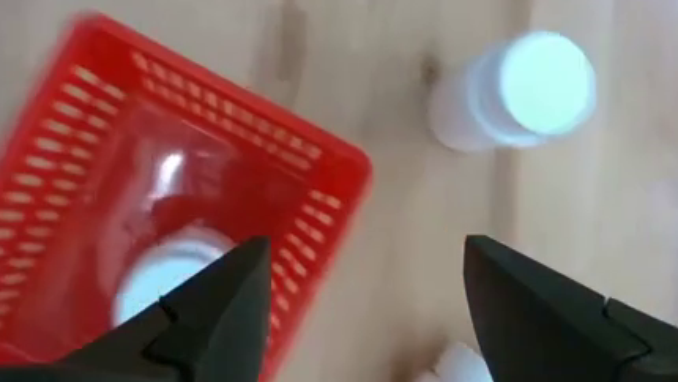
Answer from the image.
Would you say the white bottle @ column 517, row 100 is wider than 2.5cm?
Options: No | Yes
Yes
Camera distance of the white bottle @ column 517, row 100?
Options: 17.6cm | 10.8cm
17.6cm
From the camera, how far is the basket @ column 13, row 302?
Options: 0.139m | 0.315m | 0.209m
0.209m
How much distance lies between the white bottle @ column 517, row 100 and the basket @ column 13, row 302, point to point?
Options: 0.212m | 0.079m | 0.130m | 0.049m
0.212m
